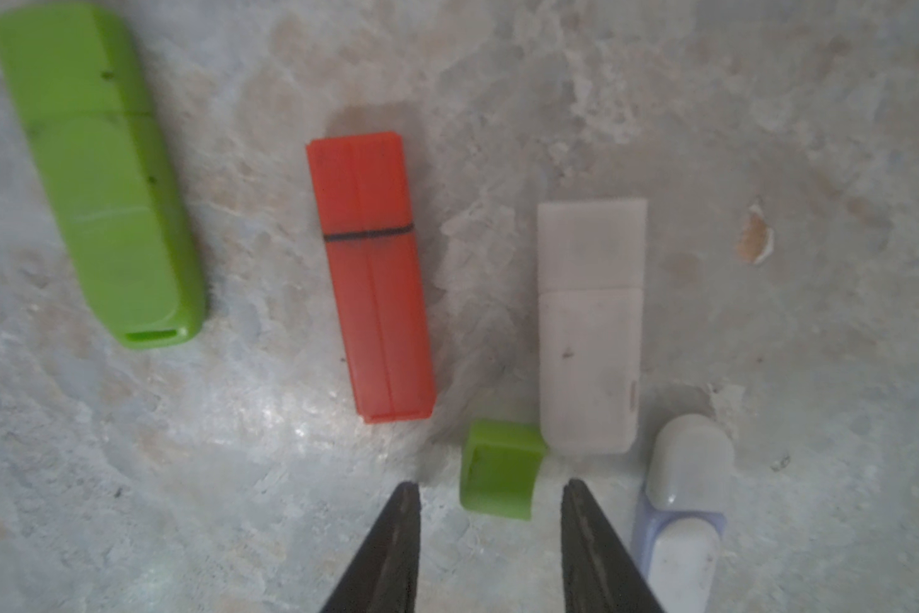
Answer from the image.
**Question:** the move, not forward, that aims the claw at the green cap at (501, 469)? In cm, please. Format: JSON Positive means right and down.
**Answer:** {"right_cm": 0.2, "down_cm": -0.7}

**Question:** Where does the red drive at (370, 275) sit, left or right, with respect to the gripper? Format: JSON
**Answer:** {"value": "left"}

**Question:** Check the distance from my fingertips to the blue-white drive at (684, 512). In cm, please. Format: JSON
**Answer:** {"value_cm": 4.5}

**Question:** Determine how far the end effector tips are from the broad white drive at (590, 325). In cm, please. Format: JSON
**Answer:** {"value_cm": 4.3}

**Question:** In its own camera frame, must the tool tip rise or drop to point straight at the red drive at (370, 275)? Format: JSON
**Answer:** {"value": "up"}

